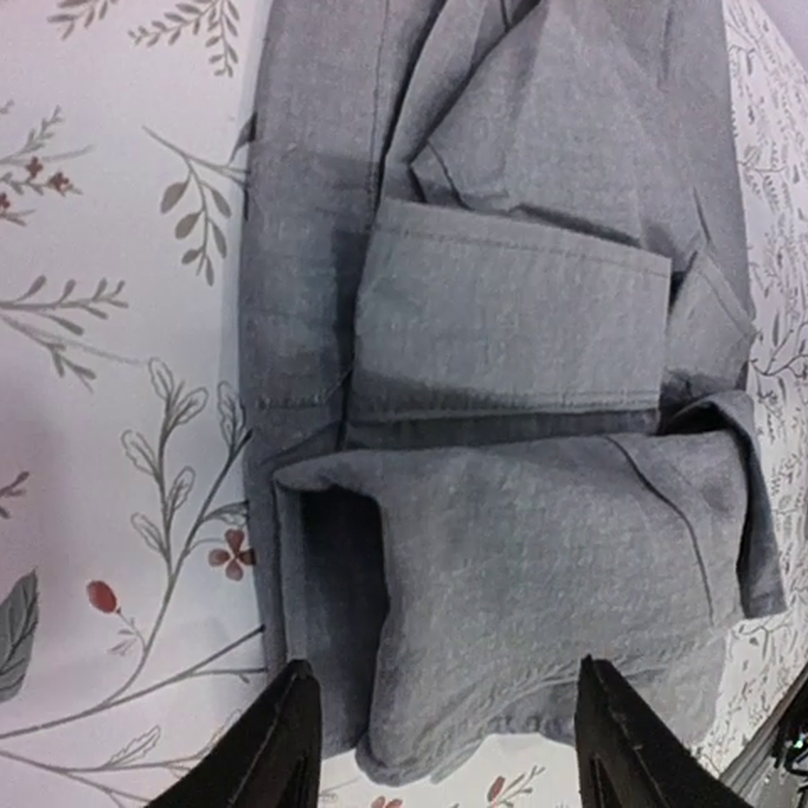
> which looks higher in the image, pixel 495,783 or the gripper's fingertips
the gripper's fingertips
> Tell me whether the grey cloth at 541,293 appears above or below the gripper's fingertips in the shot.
above
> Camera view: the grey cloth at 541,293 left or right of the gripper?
right
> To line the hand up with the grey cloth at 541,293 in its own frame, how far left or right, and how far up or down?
0.025 m to the right / 0.047 m up
